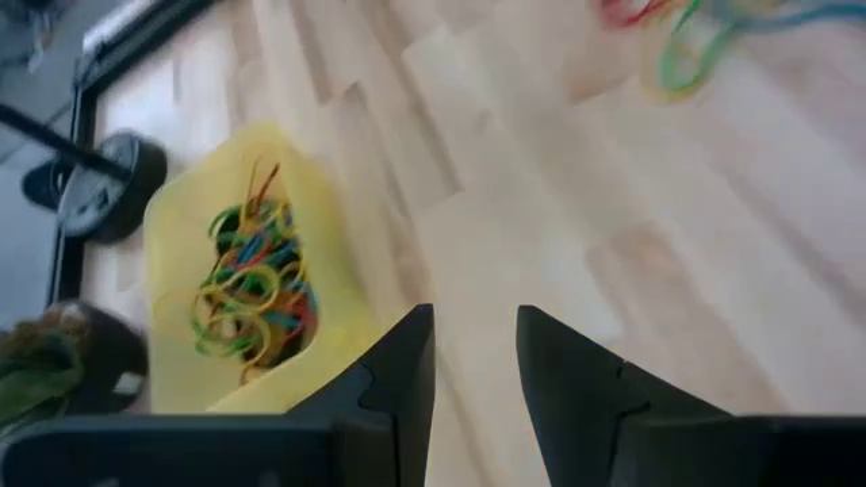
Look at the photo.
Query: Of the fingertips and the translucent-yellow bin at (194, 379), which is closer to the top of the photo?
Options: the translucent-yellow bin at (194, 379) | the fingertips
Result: the fingertips
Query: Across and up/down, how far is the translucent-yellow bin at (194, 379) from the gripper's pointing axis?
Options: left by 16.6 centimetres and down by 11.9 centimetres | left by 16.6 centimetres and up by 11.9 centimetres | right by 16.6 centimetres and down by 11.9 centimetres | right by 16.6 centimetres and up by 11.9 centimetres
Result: left by 16.6 centimetres and down by 11.9 centimetres
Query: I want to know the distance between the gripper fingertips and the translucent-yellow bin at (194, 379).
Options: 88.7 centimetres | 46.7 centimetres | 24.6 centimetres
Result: 24.6 centimetres
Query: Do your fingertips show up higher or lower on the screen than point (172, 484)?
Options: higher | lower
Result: higher
